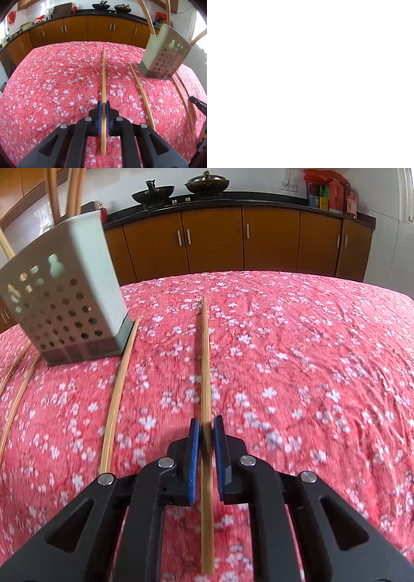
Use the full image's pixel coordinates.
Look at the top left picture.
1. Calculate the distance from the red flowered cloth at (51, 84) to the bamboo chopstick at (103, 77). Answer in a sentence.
My estimate is 11.5 centimeters.
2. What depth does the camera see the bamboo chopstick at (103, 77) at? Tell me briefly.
Approximately 16.5 centimeters.
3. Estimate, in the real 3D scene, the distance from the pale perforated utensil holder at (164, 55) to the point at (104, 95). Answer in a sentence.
The distance is about 16.3 centimeters.
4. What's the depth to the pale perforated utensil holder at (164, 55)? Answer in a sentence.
I'd estimate 13.3 centimeters.
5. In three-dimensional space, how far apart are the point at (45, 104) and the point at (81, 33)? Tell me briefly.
128.2 centimeters or so.
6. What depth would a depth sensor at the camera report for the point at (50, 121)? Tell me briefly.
Estimated at 10.0 centimeters.
